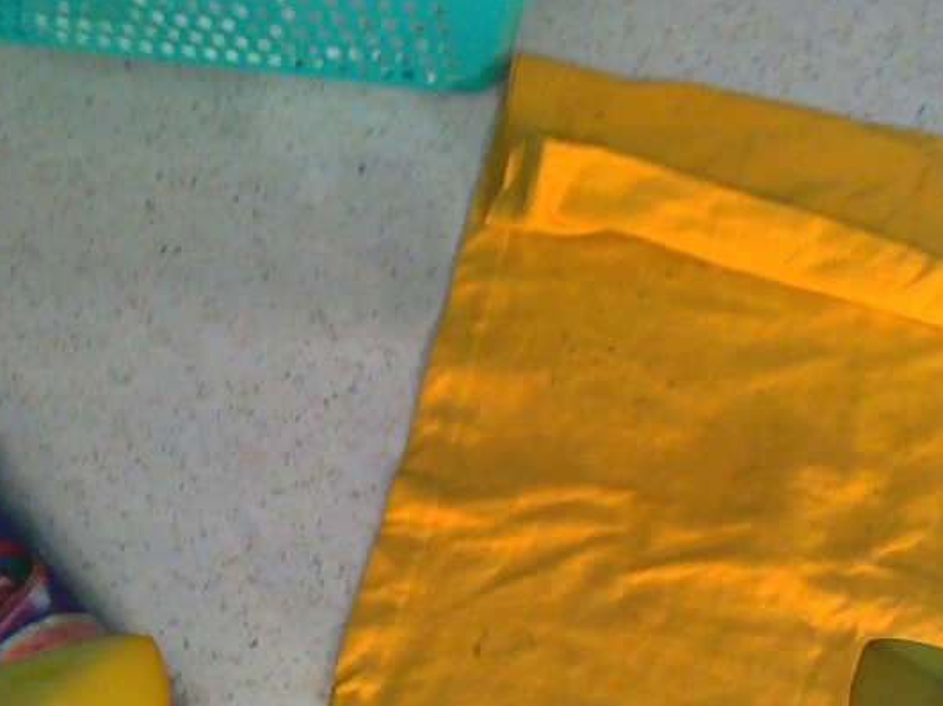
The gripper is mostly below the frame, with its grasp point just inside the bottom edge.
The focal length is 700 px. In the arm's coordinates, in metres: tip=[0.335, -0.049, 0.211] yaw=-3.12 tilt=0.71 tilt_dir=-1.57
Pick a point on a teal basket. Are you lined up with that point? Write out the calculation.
Teal basket: at (426, 41)
Going straight down, the gripper lands at: (500, 620)
Gap right in the image ≈ -0.032 m
Gap up in the image ≈ 0.237 m
Image right, in the arm's axes = (cos(yaw), sin(yaw)) = (cos(-3.12), sin(-3.12)) = (-1.000, -0.022)
Image up, in the arm's axes = (-sin(yaw), cos(yaw)) = (0.022, -1.000)
Move = gap right * image right + gap up * image up = -0.032 * (-1.000, -0.022) + 0.237 * (0.022, -1.000) = (0.037, -0.236) m
Target = tip + move = (0.335, -0.049) + (0.037, -0.236) = (0.372, -0.285) m
Length of the move = sqrt(0.037^2 + (-0.236)^2) = 0.239 m
Lined up (within 0.02 m)? 0.239 >= 0.02, so no
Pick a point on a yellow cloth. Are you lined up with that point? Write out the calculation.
Yellow cloth: at (737, 436)
Going straight down, the gripper lands at: (500, 620)
Gap right in the image ≈ 0.102 m
Gap up in the image ≈ 0.077 m
Image right, in the arm's axes = (cos(yaw), sin(yaw)) = (cos(-3.12), sin(-3.12)) = (-1.000, -0.022)
Image up, in the arm's axes = (-sin(yaw), cos(yaw)) = (0.022, -1.000)
Move = gap right * image right + gap up * image up = 0.102 * (-1.000, -0.022) + 0.077 * (0.022, -1.000) = (-0.100, -0.079) m
Target = tip + move = (0.335, -0.049) + (-0.100, -0.079) = (0.235, -0.128) m
Length of the move = sqrt((-0.100)^2 + (-0.079)^2) = 0.127 m
Lined up (within 0.02 m)? 0.127 >= 0.02, so no
